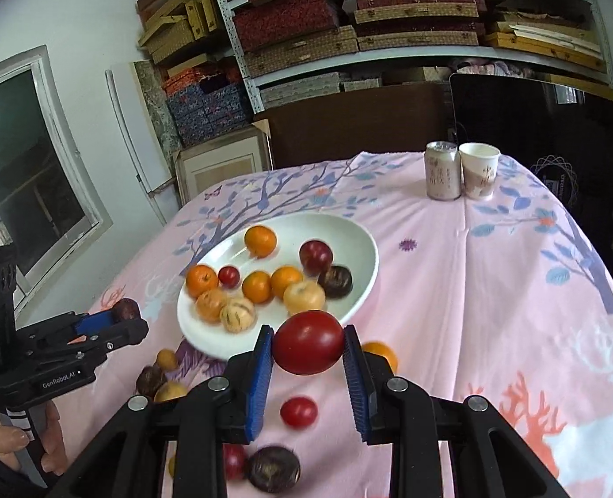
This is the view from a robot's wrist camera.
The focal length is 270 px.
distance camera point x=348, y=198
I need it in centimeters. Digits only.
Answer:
49.6
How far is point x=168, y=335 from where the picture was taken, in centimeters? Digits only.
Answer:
32.3
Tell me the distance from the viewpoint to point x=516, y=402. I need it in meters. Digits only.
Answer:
0.143
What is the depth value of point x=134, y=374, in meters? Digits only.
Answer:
0.273
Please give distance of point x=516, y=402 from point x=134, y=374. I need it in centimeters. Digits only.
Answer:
41.7
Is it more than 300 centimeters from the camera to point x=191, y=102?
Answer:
no
